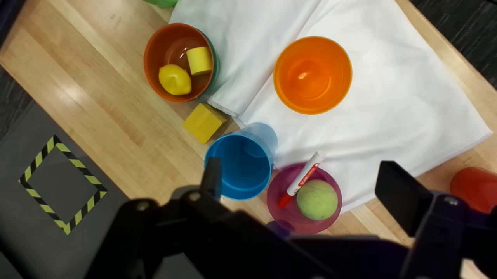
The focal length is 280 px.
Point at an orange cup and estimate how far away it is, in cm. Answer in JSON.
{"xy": [312, 75], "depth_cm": 35.6}
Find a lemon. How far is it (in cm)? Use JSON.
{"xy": [176, 80], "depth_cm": 44.9}
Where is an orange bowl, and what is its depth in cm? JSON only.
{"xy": [157, 62], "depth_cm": 47.5}
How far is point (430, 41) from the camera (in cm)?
43.1
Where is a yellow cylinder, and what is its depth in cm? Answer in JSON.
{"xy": [199, 61], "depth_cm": 43.7}
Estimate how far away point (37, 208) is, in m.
1.93
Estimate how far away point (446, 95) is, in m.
0.43
